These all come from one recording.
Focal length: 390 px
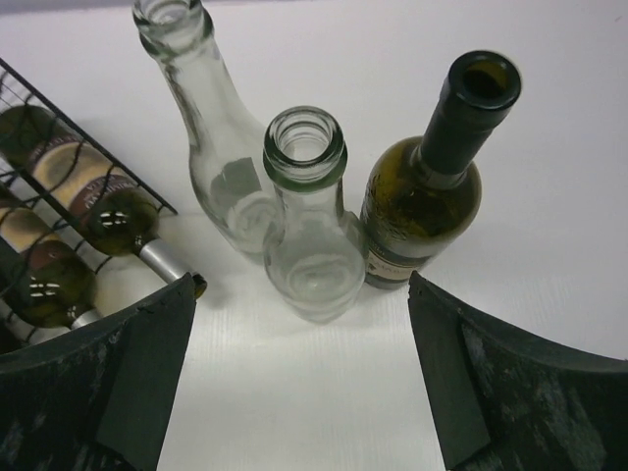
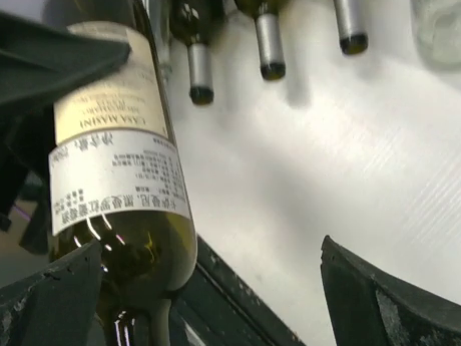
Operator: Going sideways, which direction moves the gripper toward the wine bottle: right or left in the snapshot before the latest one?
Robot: left
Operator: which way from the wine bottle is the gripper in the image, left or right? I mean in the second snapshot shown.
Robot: right
